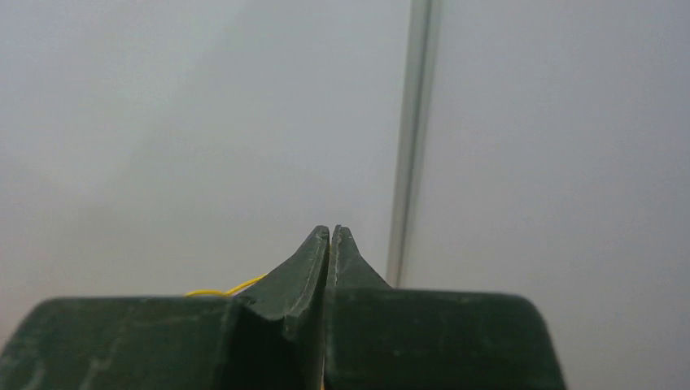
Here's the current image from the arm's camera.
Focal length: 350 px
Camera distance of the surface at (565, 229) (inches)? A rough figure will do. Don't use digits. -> twenty-one inches
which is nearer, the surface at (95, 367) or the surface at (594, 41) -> the surface at (95, 367)
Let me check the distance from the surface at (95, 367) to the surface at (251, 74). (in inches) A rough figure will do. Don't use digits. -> nineteen inches
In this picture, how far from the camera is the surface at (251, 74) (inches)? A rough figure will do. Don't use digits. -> eighteen inches
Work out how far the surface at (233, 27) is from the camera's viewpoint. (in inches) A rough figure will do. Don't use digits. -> seventeen inches
